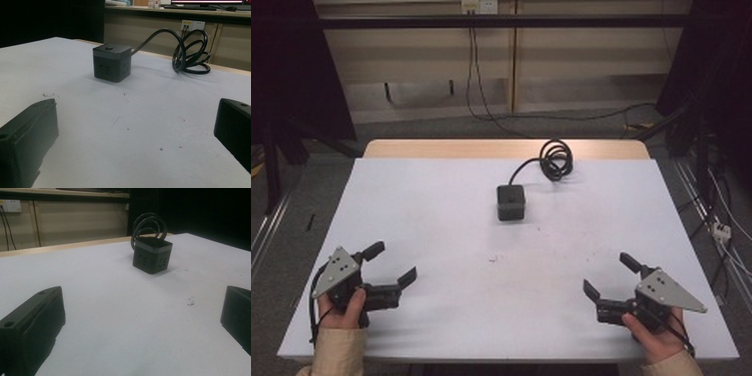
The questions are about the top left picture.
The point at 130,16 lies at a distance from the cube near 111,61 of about 1471 millimeters.
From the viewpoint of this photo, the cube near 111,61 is 302 millimeters away.
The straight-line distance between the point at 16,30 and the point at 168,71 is 828 millimeters.
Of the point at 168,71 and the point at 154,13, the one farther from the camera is the point at 154,13.
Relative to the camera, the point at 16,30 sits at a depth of 831 millimeters.
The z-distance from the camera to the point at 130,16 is 1605 millimeters.
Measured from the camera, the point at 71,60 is 423 millimeters away.
